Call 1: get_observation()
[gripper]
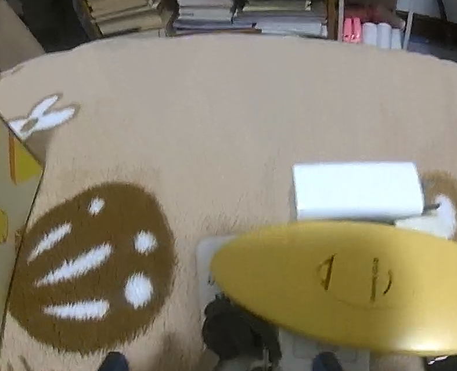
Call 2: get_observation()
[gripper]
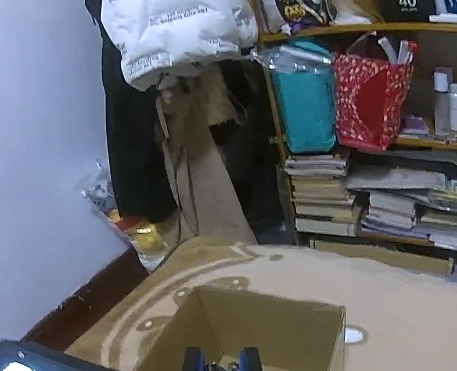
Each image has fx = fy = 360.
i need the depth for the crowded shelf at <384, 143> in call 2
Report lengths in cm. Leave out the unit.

89.9

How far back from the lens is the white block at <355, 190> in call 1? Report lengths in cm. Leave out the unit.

15.9

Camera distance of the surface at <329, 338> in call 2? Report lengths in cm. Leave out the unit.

28.0

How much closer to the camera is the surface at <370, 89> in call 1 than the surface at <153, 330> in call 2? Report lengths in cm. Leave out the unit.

19.9

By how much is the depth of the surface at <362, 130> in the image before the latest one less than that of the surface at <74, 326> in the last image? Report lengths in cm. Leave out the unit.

93.0

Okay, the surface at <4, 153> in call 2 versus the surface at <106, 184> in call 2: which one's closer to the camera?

surface at <4, 153> in call 2

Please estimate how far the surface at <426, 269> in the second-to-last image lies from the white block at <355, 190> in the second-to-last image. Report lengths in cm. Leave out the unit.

4.9

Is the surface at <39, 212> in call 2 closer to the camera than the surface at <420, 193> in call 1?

No.

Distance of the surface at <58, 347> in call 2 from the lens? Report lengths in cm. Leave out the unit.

110.7

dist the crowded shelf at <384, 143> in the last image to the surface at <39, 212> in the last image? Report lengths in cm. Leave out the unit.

108.7

